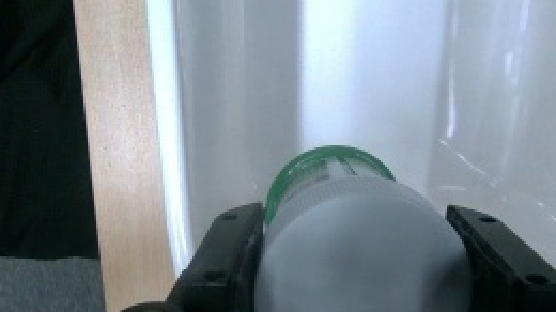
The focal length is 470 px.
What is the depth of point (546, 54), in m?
0.25
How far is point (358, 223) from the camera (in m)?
0.08
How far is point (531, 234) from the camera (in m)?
0.29
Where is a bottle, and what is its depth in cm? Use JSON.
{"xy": [362, 285], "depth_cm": 8.1}
